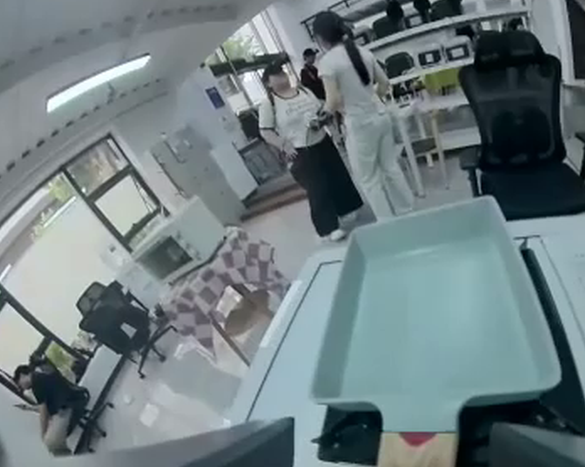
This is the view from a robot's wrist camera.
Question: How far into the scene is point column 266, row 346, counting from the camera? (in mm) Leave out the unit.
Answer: 448

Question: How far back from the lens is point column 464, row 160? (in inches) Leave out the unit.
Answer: 38.6

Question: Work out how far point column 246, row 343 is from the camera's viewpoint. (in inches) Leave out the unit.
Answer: 71.8

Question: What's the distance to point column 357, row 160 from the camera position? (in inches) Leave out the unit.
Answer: 68.6

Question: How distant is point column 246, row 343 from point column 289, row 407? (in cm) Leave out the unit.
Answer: 164.1

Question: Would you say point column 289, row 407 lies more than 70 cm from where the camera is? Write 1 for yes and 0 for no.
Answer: 0

